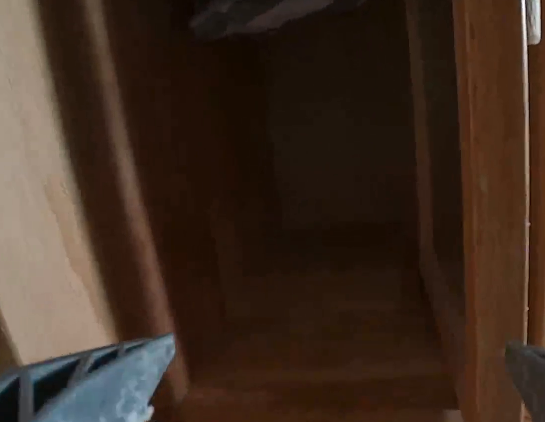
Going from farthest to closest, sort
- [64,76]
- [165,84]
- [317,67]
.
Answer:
1. [317,67]
2. [165,84]
3. [64,76]

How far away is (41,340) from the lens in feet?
0.568

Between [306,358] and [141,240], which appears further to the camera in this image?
[306,358]

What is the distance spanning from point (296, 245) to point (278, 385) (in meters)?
0.205

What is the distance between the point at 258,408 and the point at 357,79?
1.032ft

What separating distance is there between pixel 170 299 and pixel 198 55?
16.0 cm

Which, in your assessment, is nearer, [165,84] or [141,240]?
[141,240]

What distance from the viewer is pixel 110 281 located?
21.7cm

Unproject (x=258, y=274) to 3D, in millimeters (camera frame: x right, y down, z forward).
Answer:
(-14, 54, 412)

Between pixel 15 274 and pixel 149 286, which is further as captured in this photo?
pixel 149 286

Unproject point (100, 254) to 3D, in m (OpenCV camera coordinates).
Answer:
(-0.074, 0.019, 0.212)

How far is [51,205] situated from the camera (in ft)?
0.604

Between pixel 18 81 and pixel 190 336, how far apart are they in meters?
0.170

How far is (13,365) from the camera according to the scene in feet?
0.536

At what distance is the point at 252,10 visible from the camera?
0.270 m

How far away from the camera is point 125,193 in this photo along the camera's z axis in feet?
0.765

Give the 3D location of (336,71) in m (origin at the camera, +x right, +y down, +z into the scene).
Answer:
(0.058, -0.133, 0.453)

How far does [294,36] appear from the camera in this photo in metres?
0.450

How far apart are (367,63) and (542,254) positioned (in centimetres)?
30.3

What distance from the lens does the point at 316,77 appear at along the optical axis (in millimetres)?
458

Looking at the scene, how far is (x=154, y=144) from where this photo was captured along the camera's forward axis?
26.1cm

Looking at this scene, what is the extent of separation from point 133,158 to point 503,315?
0.598 ft

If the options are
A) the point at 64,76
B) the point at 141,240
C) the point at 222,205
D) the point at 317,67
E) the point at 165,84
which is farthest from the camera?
the point at 317,67
